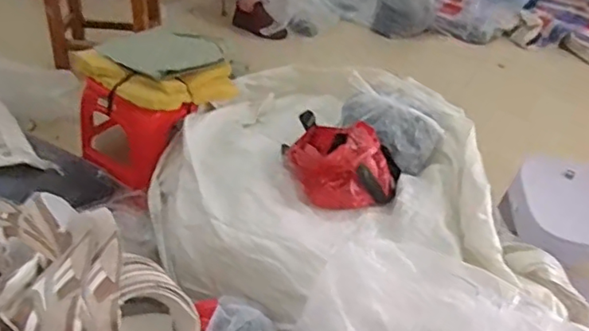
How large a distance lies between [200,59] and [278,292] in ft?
2.057

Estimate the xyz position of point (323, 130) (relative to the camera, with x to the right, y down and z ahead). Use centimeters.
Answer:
(6.6, -8.0, 135.1)

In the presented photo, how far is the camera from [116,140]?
5.309ft

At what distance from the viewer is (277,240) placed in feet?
3.675

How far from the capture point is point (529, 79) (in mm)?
2188

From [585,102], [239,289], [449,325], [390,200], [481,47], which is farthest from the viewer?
[481,47]

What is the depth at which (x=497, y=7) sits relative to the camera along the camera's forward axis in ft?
7.948

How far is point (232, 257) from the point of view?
111.0 cm

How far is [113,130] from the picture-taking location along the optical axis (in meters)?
1.607

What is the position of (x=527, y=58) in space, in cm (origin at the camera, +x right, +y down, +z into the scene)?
(90.6, -41.6, 233.7)

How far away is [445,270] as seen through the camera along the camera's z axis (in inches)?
37.17

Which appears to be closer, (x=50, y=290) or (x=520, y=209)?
(x=50, y=290)

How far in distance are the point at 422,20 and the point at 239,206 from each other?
1.612m

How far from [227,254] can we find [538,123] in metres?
1.237

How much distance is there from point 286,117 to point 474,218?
55.0 cm

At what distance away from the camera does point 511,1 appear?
2389mm

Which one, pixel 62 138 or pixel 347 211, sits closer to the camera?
pixel 347 211

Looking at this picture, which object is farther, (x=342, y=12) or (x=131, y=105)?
(x=342, y=12)

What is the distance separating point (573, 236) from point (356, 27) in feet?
5.100

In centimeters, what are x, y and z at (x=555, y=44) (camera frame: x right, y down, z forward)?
(104.4, -48.5, 241.0)

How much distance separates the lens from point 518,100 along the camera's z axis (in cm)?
204.3

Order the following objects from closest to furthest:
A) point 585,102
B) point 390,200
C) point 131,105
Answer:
point 390,200
point 131,105
point 585,102

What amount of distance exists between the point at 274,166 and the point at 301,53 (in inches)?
46.48
